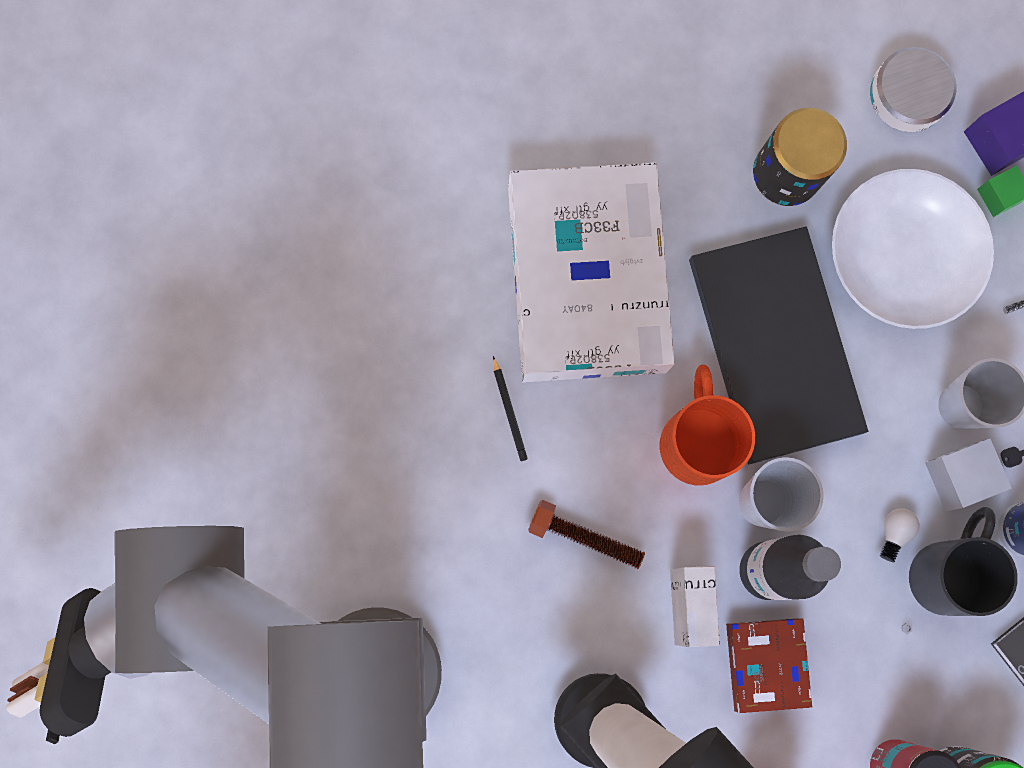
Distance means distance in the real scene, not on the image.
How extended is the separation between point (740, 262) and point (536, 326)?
231 mm

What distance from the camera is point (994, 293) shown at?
5.335 feet

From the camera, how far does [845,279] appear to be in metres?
1.595

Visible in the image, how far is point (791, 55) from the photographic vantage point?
5.428 ft

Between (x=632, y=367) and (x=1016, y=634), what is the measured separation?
0.475 meters

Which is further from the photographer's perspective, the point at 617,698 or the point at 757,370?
the point at 757,370

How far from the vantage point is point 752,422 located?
1.571m

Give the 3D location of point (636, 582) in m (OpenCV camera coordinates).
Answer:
(0.127, 0.202, 1.565)

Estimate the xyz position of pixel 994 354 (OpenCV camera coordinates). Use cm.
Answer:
(50.7, -3.1, 161.7)

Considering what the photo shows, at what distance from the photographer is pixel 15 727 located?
4.975ft

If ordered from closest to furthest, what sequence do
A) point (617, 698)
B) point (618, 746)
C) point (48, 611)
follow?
point (618, 746)
point (617, 698)
point (48, 611)

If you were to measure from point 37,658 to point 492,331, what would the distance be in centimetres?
56.1

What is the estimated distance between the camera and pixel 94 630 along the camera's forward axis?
1.176 meters

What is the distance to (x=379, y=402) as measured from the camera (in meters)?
1.579

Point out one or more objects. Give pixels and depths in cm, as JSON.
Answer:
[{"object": "can", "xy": [913, 89], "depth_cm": 161.8}, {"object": "cup", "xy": [984, 396], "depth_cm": 159.6}]

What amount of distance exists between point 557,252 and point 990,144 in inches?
18.66

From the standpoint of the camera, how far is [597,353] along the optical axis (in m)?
1.536
